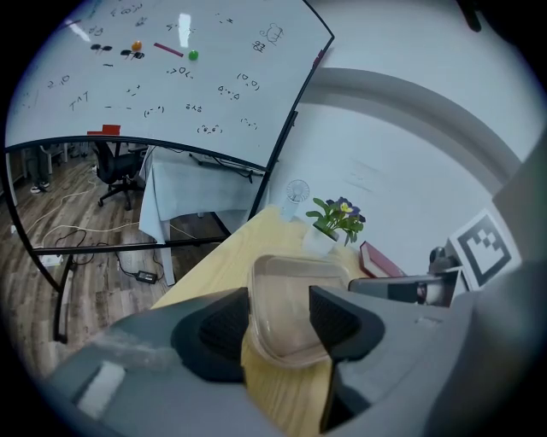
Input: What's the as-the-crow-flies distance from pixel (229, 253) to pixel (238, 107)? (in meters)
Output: 0.488 m
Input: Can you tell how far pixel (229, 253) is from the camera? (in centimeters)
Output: 20.1 cm
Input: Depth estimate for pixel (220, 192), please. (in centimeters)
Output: 56.7 cm
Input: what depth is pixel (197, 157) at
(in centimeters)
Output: 47.2 cm
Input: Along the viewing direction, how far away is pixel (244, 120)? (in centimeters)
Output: 40.3 cm
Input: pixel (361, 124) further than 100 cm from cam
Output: no
